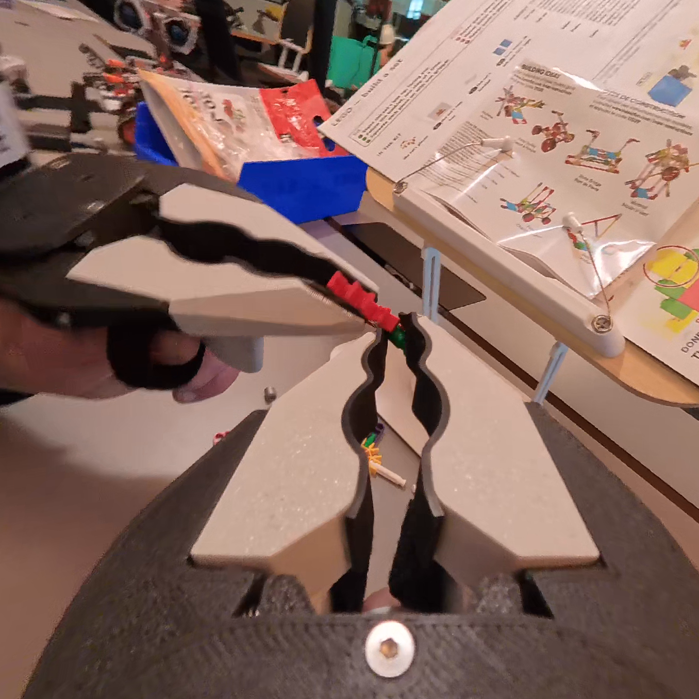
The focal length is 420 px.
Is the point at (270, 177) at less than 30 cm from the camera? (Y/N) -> N
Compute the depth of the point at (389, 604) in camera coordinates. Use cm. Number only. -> 25.6
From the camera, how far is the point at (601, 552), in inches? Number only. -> 2.3
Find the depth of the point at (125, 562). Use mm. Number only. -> 65
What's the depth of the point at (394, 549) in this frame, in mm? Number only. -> 285
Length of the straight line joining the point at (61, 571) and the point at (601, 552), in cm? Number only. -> 28.9
